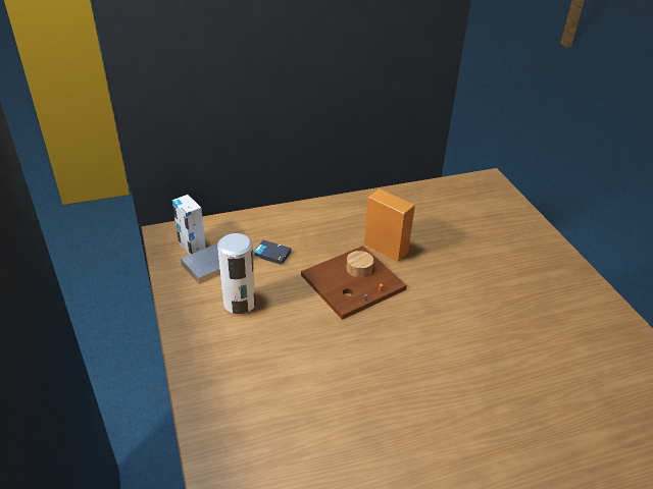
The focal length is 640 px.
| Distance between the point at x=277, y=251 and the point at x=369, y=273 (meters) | 0.18 |
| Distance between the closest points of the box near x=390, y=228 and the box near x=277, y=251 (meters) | 0.14 |
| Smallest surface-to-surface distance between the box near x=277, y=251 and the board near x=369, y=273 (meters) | 0.04 |
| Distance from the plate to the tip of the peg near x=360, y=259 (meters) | 0.02 |
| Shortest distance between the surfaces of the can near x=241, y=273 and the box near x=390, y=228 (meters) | 0.24 |
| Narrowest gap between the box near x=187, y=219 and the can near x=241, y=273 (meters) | 0.13 |
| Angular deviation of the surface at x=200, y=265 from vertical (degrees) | 90 |
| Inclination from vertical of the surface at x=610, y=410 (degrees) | 90 |
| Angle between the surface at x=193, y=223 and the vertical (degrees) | 0 |
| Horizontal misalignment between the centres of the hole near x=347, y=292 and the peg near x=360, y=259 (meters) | 0.07 |
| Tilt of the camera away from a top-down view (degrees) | 51 |
